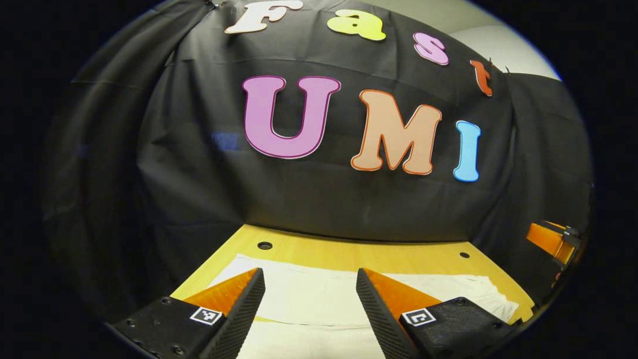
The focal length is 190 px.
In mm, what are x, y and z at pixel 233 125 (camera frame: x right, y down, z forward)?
(-291, -215, 578)

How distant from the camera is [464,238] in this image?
2.118 ft

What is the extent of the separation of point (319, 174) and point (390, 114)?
1.103 ft

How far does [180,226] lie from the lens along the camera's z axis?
597 mm

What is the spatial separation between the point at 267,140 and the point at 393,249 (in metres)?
0.624

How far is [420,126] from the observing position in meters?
0.567

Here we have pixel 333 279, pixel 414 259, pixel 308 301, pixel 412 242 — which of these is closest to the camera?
pixel 308 301

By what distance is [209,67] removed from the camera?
1.703 feet

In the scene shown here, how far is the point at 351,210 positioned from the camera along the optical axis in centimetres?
66.1

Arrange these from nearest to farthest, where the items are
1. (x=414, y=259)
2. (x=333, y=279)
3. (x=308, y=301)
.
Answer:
(x=308, y=301) → (x=333, y=279) → (x=414, y=259)

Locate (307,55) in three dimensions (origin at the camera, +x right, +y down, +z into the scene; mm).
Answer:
(-36, -507, 537)

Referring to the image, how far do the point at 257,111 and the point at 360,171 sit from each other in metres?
0.416

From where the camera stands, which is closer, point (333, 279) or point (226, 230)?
point (333, 279)

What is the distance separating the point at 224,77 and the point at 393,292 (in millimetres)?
783

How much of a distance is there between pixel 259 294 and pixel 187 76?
2.790 ft

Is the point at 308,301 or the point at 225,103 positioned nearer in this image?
the point at 308,301

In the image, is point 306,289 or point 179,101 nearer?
point 306,289

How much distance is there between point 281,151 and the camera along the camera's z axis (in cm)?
60.4

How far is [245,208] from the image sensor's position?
0.687 meters

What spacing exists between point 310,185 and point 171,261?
2.507 ft

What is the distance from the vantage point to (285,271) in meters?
0.452

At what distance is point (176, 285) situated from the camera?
59.6cm

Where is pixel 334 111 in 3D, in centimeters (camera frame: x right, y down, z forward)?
(5.0, -25.0, 57.0)
